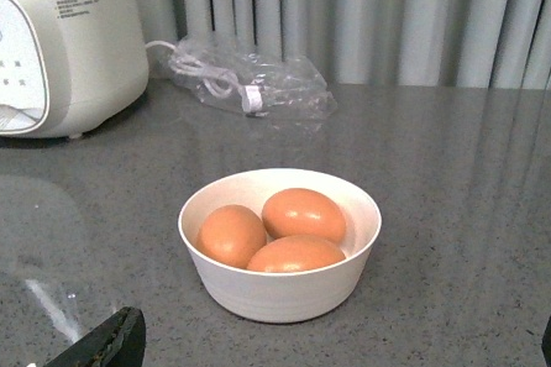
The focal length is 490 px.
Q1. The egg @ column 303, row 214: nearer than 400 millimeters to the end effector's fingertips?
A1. yep

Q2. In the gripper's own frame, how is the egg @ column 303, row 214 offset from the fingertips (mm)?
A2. Using the gripper's own axes, the move from the fingertips to the egg @ column 303, row 214 is 4 millimeters to the left, 85 millimeters down and 191 millimeters forward.

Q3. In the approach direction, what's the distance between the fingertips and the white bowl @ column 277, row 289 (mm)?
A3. The white bowl @ column 277, row 289 is 122 millimeters ahead.

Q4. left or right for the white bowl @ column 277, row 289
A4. Left, as far as I can tell.

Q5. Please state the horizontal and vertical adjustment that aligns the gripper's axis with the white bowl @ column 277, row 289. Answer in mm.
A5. Move the gripper 18 millimeters to the left and 89 millimeters down.

